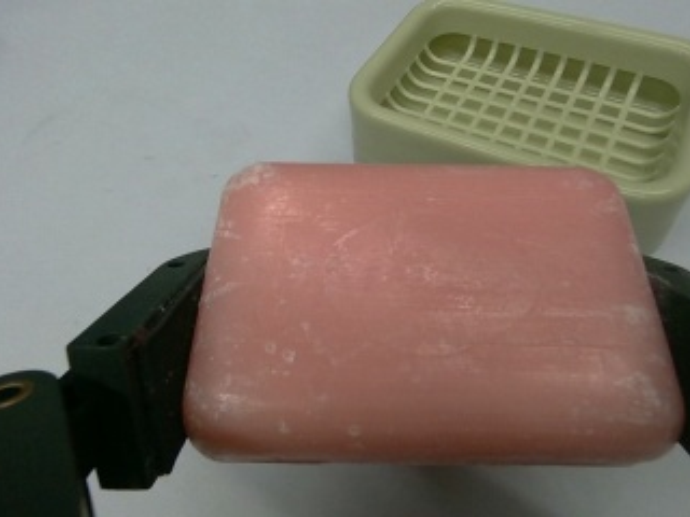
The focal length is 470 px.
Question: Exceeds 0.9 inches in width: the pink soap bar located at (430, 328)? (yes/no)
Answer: yes

